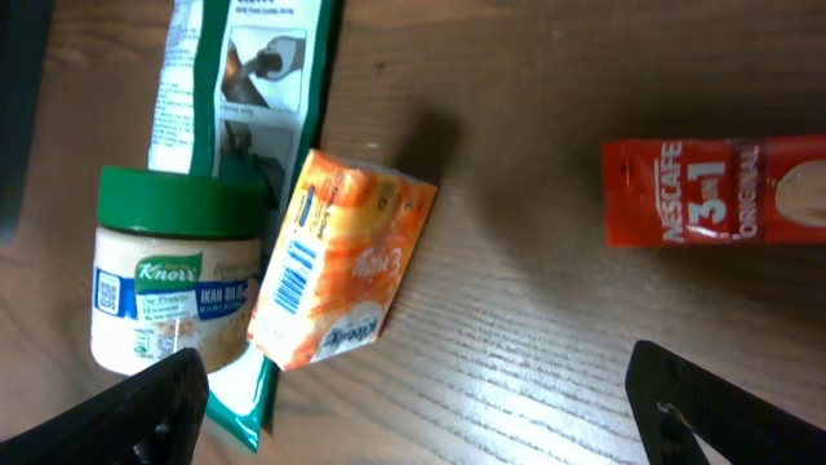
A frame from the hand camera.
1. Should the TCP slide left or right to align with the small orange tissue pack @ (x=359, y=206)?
left
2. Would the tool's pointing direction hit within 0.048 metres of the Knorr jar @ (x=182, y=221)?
no
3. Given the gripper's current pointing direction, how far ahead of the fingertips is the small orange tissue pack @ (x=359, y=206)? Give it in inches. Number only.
2.1
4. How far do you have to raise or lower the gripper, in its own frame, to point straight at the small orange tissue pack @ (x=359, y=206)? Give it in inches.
0.9 up
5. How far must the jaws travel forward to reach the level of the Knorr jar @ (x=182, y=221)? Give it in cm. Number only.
7.7
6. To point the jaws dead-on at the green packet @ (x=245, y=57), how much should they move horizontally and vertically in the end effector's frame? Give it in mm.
84 to the left; 63 up
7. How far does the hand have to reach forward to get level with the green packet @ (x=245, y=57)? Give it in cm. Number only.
15.6
